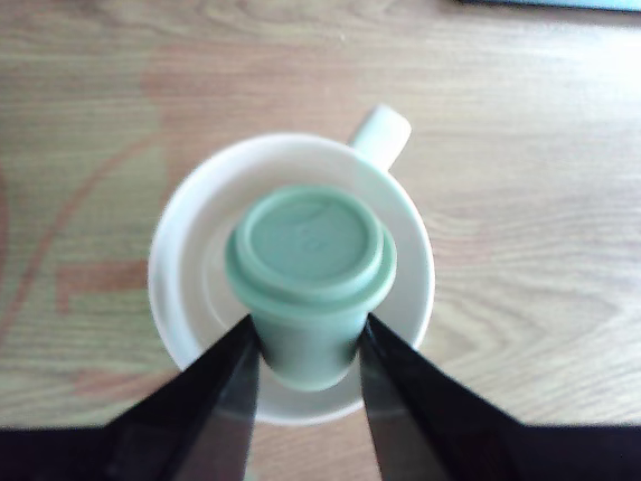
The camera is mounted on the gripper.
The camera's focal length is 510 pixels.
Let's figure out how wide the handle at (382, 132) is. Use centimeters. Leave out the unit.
1.6
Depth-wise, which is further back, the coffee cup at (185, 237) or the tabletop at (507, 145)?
tabletop
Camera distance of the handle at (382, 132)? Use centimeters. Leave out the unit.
16.7
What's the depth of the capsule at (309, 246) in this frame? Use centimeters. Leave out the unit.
8.9
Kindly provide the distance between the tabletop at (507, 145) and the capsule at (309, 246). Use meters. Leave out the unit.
0.190
